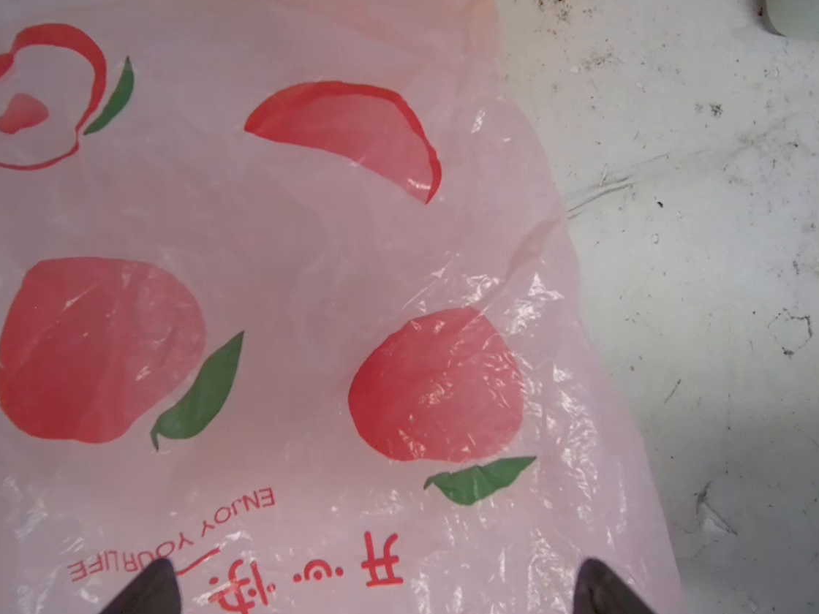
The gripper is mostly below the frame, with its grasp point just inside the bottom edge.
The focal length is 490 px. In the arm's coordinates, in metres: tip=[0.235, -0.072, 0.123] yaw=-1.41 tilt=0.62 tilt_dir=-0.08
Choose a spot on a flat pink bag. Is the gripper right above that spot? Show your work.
Flat pink bag: at (225, 218)
Going straight down, the gripper lands at: (333, 482)
Offset right in the picture ≈ -0.044 m
Offset up in the picture ≈ 0.098 m
Picture right, in the arm's axes = (cos(yaw), sin(yaw)) = (cos(-1.41), sin(-1.41)) = (0.160, -0.987)
Picture up, in the arm's axes = (-sin(yaw), cos(yaw)) = (0.987, 0.160)
Move = offset right · picture right + offset up · picture up = -0.044 · (0.160, -0.987) + 0.098 · (0.987, 0.160) = (0.090, 0.059) m
Goal = tip + move = (0.235, -0.072) + (0.090, 0.059) = (0.325, -0.013) m
Length of the move = √(0.090² + 0.059²) = 0.108 m
Lined up (within 0.02 m)? 0.108 ≥ 0.02, so no
